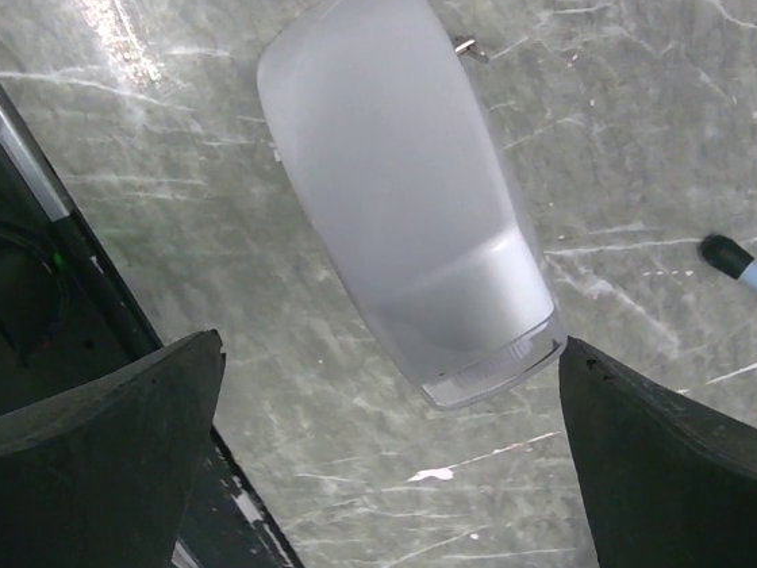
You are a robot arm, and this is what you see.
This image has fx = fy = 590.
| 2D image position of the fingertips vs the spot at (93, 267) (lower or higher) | lower |
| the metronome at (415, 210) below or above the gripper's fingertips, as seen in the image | above |
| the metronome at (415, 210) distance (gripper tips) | 4.1 cm |
